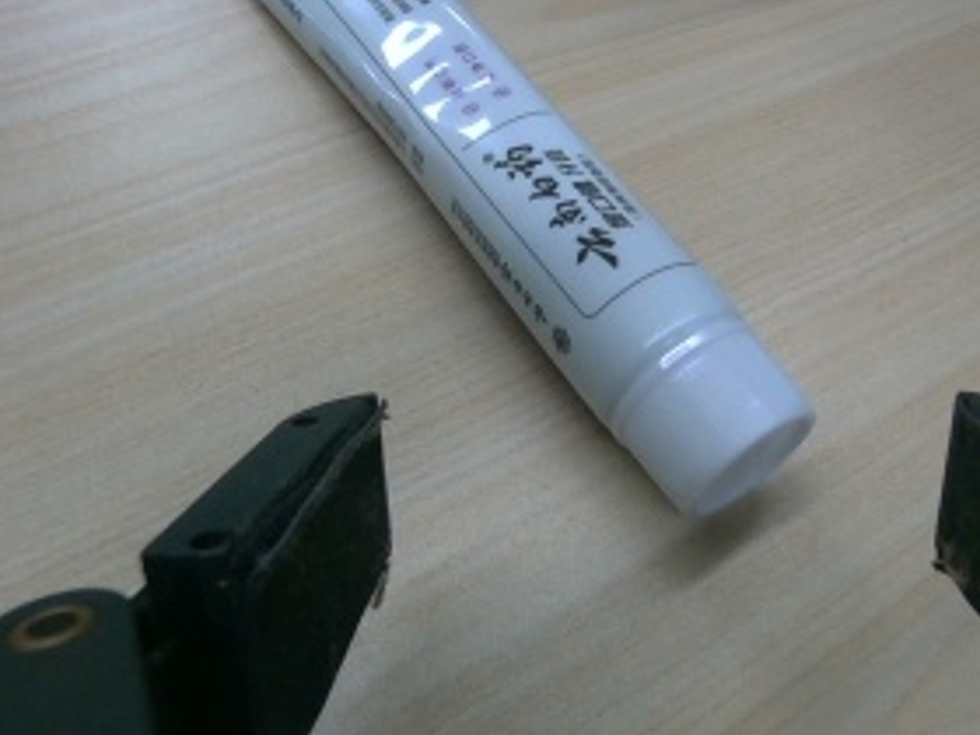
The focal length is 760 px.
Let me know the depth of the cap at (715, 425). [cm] approximately 11.5 centimetres
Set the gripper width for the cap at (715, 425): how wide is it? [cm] approximately 2.5 centimetres
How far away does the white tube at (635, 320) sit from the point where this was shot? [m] approximately 0.121 metres
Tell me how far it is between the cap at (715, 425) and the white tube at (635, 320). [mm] approximately 21 millimetres
